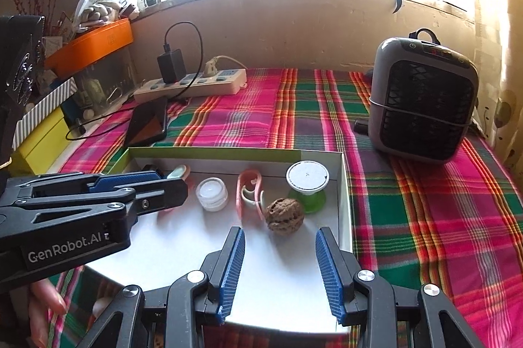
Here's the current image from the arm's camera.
After swapping the positions of the green-based white cap at pixel x=306, y=183 and the grey fan heater in an editor, which side of the grey fan heater is the green-based white cap at pixel x=306, y=183 on, right or left? -> right
Suppose the image is rotated so its right edge becomes the top edge. Would the grey fan heater be above or below the green-based white cap at pixel x=306, y=183? -> above
Reading the image line by line, starting at the top like a page of text, which of the walnut or the grey fan heater comes later? -> the walnut
